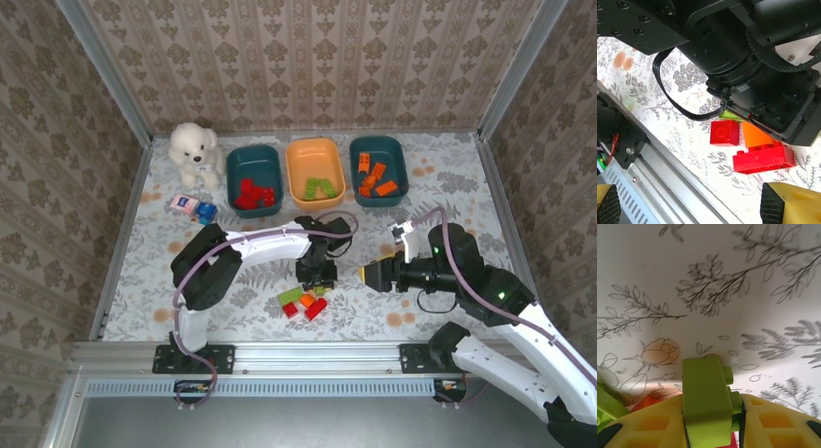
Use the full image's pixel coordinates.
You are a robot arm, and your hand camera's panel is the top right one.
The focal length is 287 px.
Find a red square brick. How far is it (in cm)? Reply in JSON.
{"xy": [726, 132], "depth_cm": 37.0}
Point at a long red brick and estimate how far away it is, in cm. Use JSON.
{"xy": [765, 160], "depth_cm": 31.3}
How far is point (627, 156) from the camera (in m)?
0.495
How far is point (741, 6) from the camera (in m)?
0.152
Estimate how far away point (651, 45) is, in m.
0.168
